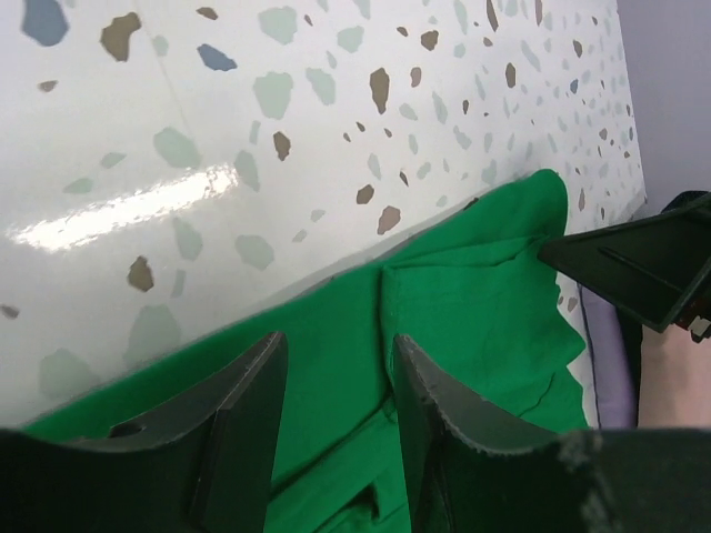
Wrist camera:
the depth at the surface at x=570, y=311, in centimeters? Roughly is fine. Approx. 38 cm
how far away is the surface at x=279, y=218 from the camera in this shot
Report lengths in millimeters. Approx. 193 mm
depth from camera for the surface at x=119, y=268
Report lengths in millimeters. Approx. 151 mm
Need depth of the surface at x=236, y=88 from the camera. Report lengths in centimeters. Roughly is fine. Approx. 18 cm
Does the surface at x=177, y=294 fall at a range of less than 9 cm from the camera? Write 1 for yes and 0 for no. 0
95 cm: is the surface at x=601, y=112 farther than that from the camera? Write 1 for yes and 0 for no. 0
